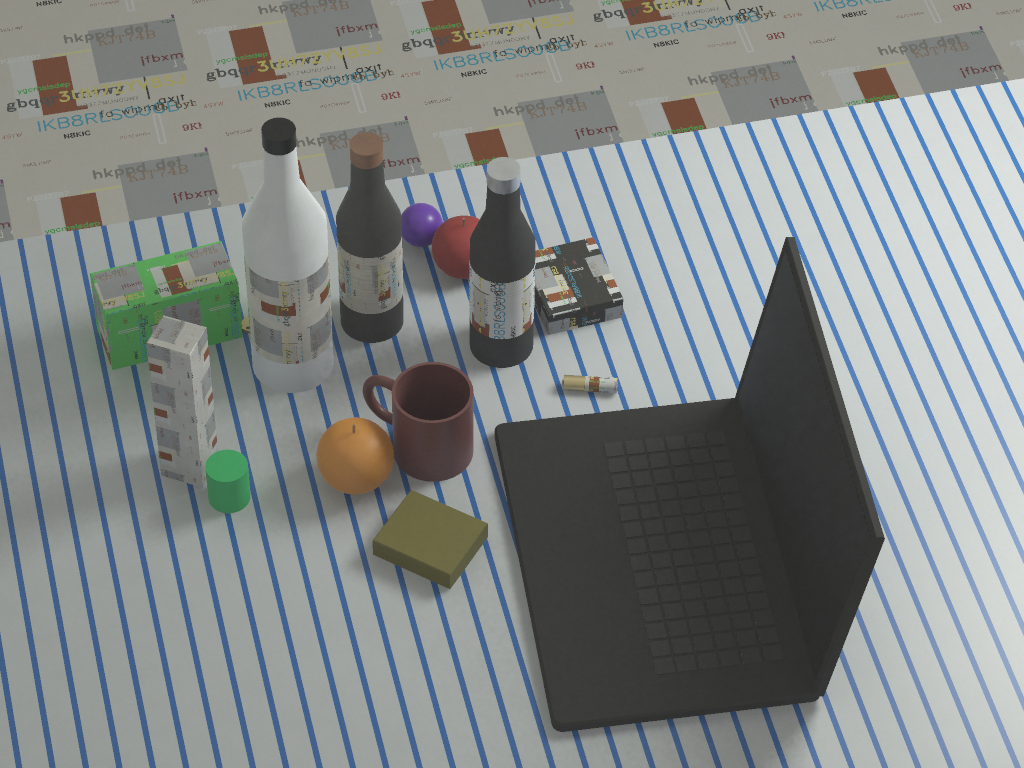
Question: Could you estimate how far the spot at pixel (424, 497) is from the camera in meters? Roughly is fine.
Answer: 2.8 meters

Question: Work out how far the spot at pixel (559, 510) is from the camera's viewpoint. (Unit: meters) Roughly is fine.
Answer: 2.8 meters

Question: Could you estimate how far the bottle at pixel (287, 271) is from the camera in meters? Roughly is fine.
Answer: 2.8 meters

Question: What distance separates the box at pixel (430, 539) from the camera in meters? Roughly is fine.
Answer: 2.7 meters

Question: What's the range from the camera to the spot at pixel (406, 457) in meters? Roughly is fine.
Answer: 2.8 meters

Question: Now find how far the spot at pixel (562, 495) is from the bottle at pixel (287, 271). (Unit: meters) Roughly is fine.
Answer: 0.3 meters

Question: Compare the spot at pixel (694, 663) with the spot at pixel (992, 183): which one is closer to the camera?
Answer: the spot at pixel (694, 663)

Question: Checking: how far is the spot at pixel (562, 495) from my camera right now in meters? Roughly is fine.
Answer: 2.8 meters

